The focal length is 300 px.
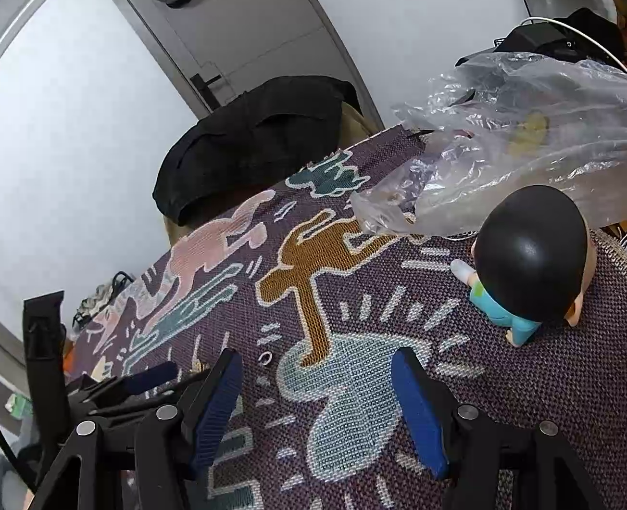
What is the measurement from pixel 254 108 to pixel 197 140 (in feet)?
0.47

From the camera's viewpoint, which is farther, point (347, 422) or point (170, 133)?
point (170, 133)

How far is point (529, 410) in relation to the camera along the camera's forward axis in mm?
107

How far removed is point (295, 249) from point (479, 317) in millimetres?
202

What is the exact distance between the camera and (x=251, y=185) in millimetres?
615

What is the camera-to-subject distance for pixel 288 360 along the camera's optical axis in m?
0.22

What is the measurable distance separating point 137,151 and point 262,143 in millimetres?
1257

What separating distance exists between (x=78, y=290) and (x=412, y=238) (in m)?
2.31

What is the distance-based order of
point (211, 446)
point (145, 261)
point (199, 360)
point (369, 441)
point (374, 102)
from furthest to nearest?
point (145, 261) > point (374, 102) > point (199, 360) > point (369, 441) > point (211, 446)

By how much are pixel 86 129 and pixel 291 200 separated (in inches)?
64.16

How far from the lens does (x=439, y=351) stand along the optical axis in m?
0.16

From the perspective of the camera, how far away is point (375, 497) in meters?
0.12

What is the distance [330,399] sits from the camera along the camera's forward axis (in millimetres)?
177

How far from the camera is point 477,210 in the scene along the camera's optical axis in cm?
16.4

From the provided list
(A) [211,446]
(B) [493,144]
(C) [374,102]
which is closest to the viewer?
(A) [211,446]

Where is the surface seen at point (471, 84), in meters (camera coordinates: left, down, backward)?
(-0.153, -0.172, -0.226)

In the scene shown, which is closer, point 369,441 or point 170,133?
point 369,441

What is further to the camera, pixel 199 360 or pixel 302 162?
pixel 302 162

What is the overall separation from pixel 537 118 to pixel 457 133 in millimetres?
77

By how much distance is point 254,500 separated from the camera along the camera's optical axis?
141mm

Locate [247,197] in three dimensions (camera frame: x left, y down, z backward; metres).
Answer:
(0.146, -0.129, -0.639)

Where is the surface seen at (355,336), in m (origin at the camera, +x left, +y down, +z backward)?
(-0.030, 0.058, -0.204)

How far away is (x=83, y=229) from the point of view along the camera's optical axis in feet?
4.89
